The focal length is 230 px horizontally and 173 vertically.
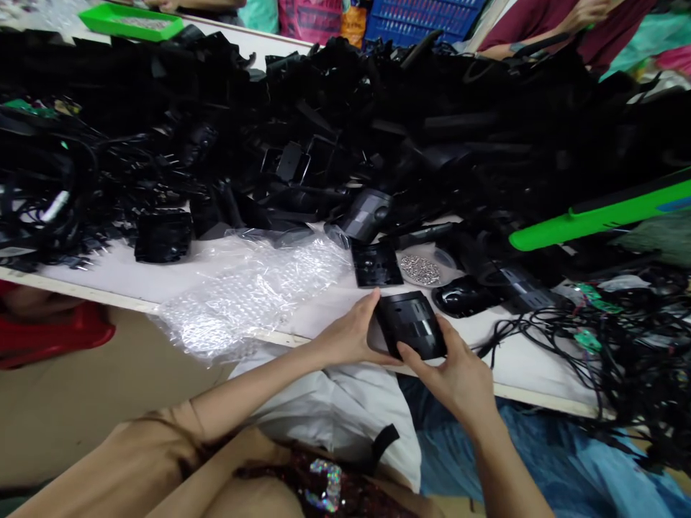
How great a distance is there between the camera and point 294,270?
0.364m

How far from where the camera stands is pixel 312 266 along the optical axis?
0.373m

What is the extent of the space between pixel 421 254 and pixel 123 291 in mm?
505

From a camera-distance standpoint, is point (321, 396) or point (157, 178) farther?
point (321, 396)

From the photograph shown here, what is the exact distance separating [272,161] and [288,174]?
5.6 centimetres

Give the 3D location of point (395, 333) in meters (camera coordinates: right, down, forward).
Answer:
(0.066, 0.133, 0.309)

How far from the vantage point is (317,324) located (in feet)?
1.153

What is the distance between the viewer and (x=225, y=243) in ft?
1.162

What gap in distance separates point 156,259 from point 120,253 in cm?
8.6

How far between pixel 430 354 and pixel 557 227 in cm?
23.7

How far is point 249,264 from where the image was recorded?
14.08 inches

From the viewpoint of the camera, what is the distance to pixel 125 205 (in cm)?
34.1

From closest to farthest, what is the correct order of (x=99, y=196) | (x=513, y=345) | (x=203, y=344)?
(x=203, y=344) → (x=99, y=196) → (x=513, y=345)

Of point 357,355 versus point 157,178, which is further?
point 157,178

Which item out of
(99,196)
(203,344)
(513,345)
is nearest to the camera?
(203,344)

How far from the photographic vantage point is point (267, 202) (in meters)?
0.382

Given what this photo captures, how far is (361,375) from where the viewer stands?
45.9cm

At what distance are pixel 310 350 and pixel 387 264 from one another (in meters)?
0.214

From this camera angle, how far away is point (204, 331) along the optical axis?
0.965 feet

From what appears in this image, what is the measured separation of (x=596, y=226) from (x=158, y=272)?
0.558 meters

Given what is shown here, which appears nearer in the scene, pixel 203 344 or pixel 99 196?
pixel 203 344

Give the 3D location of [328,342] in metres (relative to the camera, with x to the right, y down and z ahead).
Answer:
(-0.023, 0.145, 0.295)

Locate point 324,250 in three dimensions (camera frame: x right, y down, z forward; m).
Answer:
(-0.037, -0.020, 0.384)
